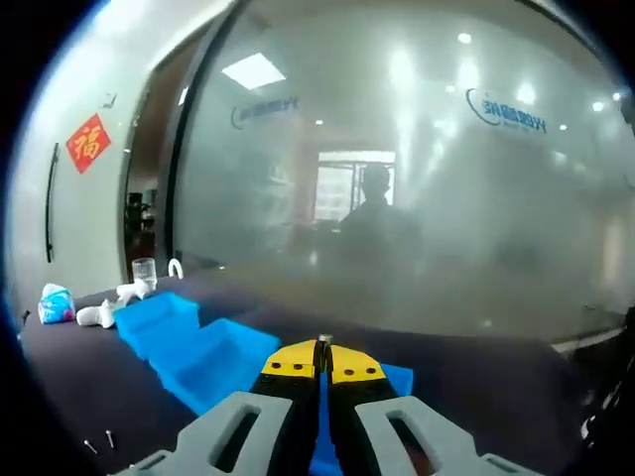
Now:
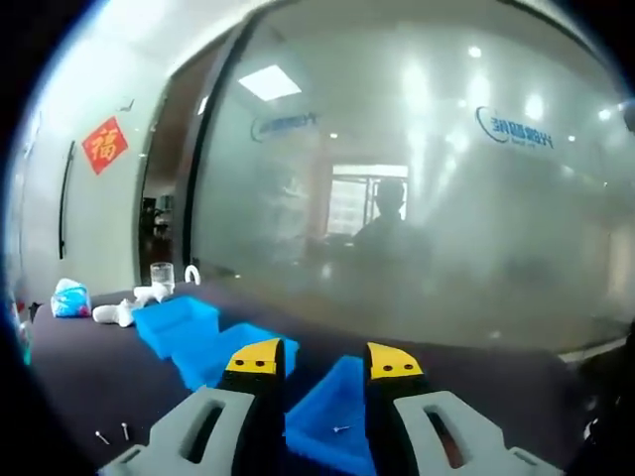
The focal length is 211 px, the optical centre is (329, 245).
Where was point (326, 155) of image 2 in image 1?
[312, 141]
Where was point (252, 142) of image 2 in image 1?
[233, 129]
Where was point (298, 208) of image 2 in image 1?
[283, 196]
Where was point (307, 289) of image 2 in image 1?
[292, 278]
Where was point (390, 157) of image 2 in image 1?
[377, 143]
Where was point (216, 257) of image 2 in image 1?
[200, 248]
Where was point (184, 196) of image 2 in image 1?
[165, 188]
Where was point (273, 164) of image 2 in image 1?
[255, 151]
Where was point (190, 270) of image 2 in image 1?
[173, 263]
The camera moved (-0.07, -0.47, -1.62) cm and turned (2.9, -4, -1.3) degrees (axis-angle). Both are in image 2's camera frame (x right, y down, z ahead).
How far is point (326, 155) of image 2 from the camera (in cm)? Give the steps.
In image 1: (312, 141)
Lens distortion: too large to triangulate
Depth: about 48.2 cm
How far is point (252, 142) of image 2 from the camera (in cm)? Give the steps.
In image 1: (233, 129)
Lens distortion: too large to triangulate
Depth: about 57.2 cm
